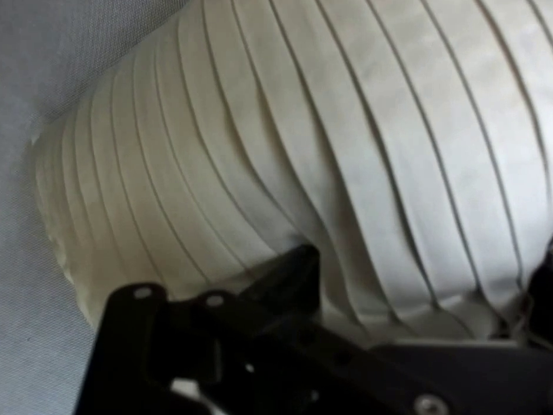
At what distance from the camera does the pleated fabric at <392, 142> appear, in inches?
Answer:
4.3 in from the camera.
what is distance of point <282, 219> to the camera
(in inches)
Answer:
It's about 5.3 in away.
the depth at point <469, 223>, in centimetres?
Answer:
11.0 cm or so.
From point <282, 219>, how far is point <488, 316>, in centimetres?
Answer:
Best guess: 6.8 cm.
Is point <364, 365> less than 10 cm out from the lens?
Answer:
yes
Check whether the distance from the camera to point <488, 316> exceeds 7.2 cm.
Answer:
yes
